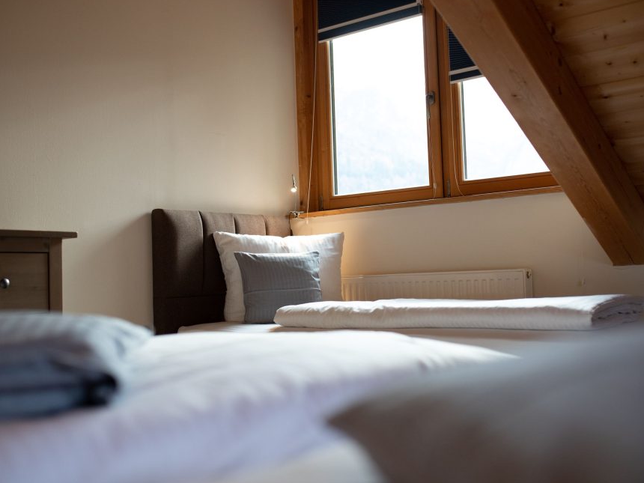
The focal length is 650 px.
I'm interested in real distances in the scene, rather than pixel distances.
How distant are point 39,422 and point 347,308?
1.61 meters

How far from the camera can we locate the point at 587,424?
43cm

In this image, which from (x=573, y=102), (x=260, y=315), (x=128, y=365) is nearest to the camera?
(x=128, y=365)

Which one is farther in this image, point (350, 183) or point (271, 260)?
point (350, 183)

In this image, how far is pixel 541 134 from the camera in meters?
2.33

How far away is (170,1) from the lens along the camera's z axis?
3.34 m

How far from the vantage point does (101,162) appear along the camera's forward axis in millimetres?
2979

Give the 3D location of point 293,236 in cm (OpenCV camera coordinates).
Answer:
(-15, -3, 357)

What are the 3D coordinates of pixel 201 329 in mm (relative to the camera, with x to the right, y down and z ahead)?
(-509, 374, 2761)

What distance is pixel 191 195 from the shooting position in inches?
133

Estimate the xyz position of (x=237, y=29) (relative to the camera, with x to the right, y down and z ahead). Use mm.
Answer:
(-480, -1207, 3701)

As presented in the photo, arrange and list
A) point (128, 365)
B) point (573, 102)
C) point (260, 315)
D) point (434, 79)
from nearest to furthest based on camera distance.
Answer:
point (128, 365)
point (573, 102)
point (260, 315)
point (434, 79)

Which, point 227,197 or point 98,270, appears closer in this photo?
point 98,270

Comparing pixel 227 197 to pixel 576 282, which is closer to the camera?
pixel 576 282

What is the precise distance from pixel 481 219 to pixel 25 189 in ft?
6.87

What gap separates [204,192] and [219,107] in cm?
50

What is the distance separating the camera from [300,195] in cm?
401

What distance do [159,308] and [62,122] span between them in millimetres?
946

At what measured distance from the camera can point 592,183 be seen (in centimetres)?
246

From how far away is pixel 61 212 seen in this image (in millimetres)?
2809

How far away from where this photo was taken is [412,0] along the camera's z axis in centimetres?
361

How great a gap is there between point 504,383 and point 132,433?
0.32 meters

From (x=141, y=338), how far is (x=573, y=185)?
2.10 m
